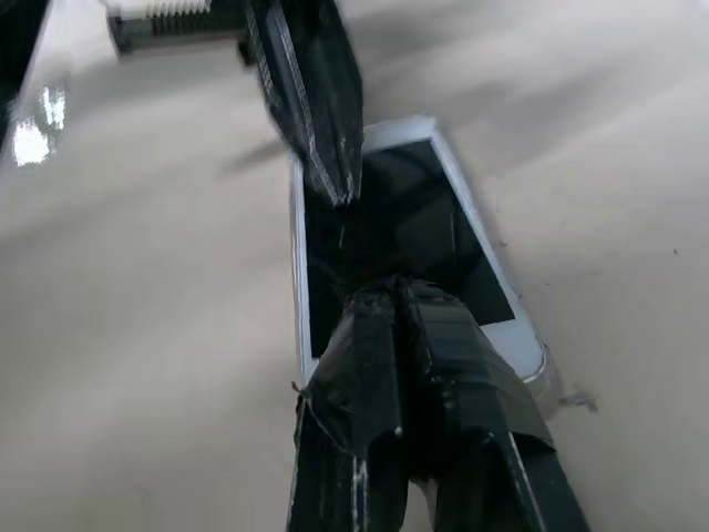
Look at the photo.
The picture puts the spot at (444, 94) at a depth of 17 centimeters.
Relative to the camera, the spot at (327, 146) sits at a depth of 12 centimeters.
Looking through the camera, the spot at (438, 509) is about 6 centimeters away.
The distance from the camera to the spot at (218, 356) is 12 centimeters.
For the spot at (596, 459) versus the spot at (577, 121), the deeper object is the spot at (577, 121).
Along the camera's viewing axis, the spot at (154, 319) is 13 centimeters out.
